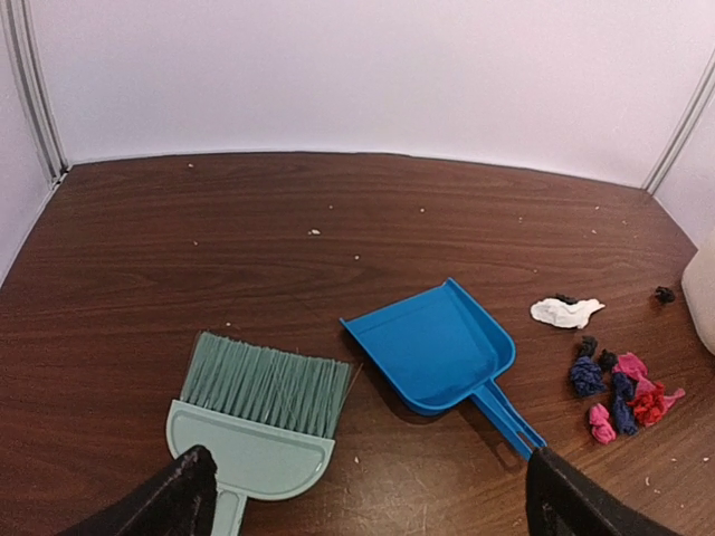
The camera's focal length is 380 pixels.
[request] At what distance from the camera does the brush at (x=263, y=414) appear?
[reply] Estimated at 9.8 in.
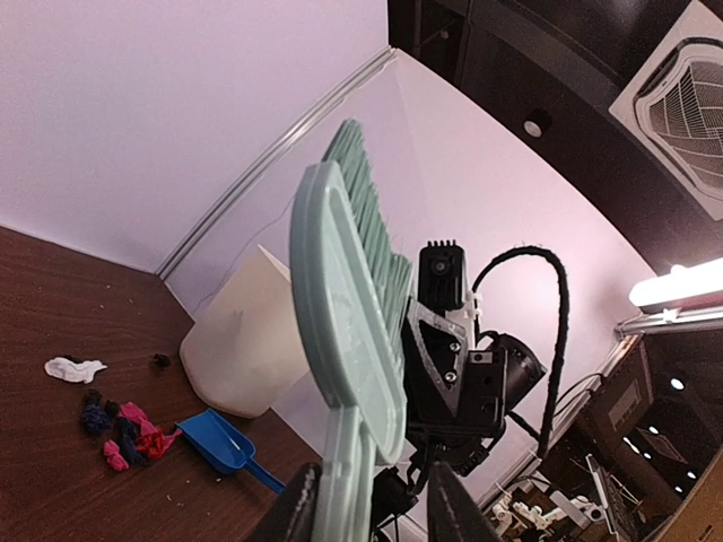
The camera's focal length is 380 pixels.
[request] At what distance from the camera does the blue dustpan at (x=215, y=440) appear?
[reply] Estimated at 20.7 in.
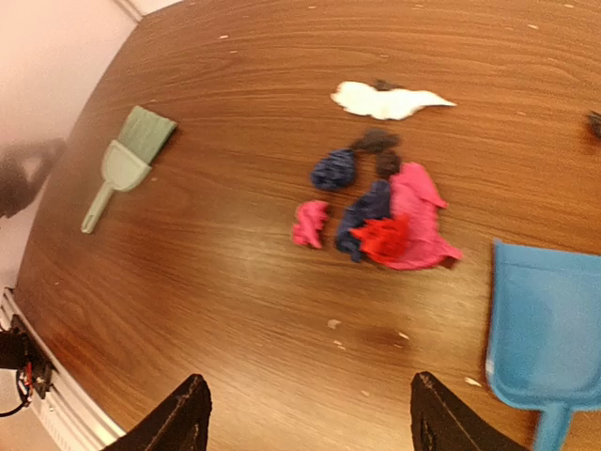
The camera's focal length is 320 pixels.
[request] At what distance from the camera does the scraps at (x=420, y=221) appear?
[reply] Estimated at 8.4 in.
